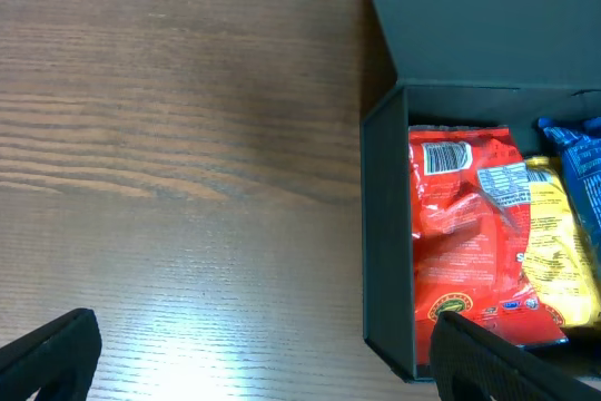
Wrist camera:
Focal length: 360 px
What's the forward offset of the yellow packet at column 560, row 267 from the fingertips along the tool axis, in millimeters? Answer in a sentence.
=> To be level with the yellow packet at column 560, row 267, the gripper must still advance 135 millimeters.
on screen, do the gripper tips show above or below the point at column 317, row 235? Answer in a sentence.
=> The gripper tips appear below the point at column 317, row 235 in the picture.
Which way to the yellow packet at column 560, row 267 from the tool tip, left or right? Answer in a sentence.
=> The side of the gripper that the yellow packet at column 560, row 267 is on is the right.
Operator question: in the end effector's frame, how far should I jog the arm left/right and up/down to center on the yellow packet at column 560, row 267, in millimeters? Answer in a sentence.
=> To center the yellow packet at column 560, row 267 on the tool axis, the gripper moves 210 millimeters right and 80 millimeters down.
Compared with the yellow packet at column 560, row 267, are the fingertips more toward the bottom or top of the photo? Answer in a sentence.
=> The fingertips are nearer the bottom of the photo than the yellow packet at column 560, row 267.
